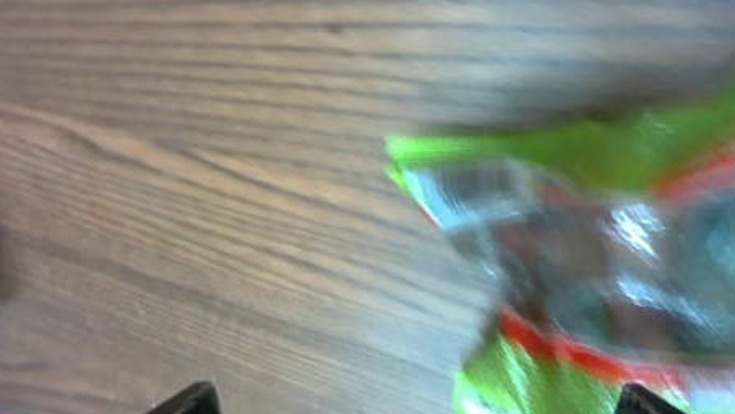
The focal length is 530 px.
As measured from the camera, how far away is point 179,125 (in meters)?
0.238

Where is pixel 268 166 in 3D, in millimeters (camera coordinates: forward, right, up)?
(226, -41, 17)

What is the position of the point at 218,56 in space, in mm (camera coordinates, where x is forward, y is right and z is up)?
(218, -59, 61)

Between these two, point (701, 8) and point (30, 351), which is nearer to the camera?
point (701, 8)

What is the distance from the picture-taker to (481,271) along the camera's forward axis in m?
0.201

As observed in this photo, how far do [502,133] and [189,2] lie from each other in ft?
0.440

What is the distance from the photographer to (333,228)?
22.2 centimetres

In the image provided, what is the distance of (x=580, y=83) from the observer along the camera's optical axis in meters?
0.166

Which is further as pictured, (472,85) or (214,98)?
(214,98)

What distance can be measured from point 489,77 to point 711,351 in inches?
4.91

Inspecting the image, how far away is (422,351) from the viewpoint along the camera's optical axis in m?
0.224

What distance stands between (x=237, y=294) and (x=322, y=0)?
140 millimetres

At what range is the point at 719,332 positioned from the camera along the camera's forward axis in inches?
6.74

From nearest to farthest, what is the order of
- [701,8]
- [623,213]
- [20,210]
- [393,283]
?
1. [701,8]
2. [623,213]
3. [393,283]
4. [20,210]

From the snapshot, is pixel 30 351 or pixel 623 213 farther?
pixel 30 351

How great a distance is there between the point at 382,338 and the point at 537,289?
73mm

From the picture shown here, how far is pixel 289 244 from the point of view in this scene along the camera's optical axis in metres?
0.234

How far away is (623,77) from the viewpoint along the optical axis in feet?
0.526

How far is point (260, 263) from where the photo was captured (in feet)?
0.801

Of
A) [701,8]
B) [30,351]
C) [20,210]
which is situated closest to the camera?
[701,8]

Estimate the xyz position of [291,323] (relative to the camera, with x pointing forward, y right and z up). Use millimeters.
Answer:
(249, -35, -55)

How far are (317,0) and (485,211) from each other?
98mm

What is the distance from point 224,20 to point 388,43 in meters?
0.069
